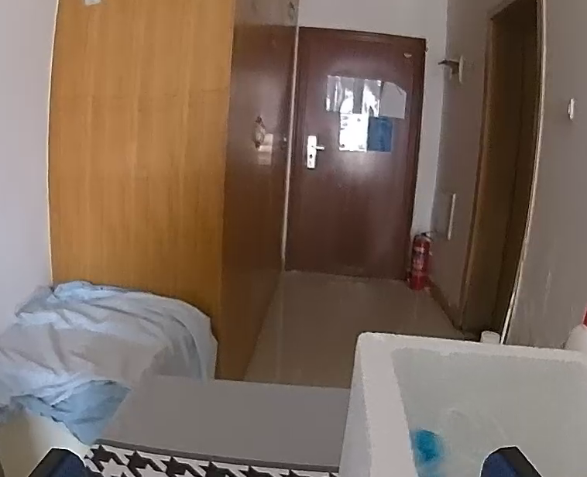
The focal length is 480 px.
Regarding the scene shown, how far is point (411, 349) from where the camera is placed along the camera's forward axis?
270mm

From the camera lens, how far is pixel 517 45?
245.0cm

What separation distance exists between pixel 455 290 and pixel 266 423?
2.80 m

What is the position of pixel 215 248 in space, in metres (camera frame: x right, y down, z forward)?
(-0.231, 0.029, 1.410)

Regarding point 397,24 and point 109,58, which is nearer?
point 109,58

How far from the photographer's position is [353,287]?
143.70 inches

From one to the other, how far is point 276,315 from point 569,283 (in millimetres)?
1783

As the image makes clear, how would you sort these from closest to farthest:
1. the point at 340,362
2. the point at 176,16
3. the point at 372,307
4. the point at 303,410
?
the point at 303,410
the point at 176,16
the point at 340,362
the point at 372,307

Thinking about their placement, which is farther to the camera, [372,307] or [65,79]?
[372,307]

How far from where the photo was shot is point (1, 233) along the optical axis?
3.775ft

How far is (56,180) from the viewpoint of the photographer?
1.39 metres

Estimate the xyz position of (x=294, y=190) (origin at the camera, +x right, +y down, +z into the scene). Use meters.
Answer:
(0.010, -0.389, 3.887)

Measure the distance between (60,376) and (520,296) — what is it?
6.320 ft

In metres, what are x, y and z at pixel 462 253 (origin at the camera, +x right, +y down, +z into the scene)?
(1.101, 0.076, 2.980)

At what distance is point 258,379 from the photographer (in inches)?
81.46

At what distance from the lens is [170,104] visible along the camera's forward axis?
133.4cm

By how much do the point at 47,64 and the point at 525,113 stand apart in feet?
7.21

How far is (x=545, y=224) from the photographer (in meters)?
1.85

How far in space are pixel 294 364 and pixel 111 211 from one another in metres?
1.25

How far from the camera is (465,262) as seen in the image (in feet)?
9.60

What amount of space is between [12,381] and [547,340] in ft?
6.17

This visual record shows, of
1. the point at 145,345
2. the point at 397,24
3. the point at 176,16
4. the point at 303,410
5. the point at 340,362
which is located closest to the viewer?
the point at 303,410

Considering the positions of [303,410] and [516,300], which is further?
[516,300]
